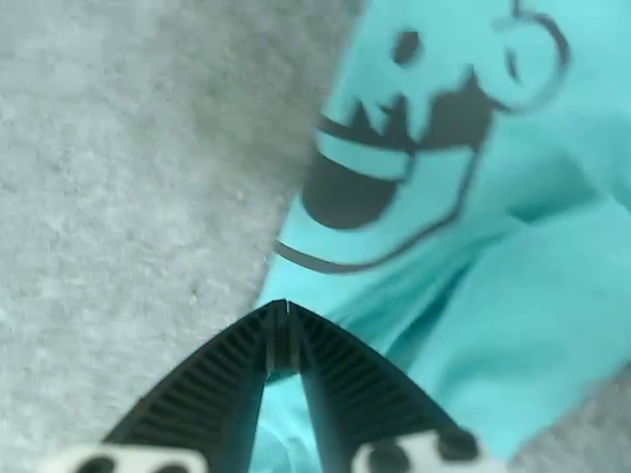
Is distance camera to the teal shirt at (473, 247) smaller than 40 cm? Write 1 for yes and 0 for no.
1
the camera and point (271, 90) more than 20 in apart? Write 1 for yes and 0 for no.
0
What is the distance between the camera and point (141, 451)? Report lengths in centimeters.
7.6
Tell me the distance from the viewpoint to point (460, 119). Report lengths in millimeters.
155
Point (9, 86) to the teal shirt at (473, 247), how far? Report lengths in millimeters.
197
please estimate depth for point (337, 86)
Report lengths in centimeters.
16.1
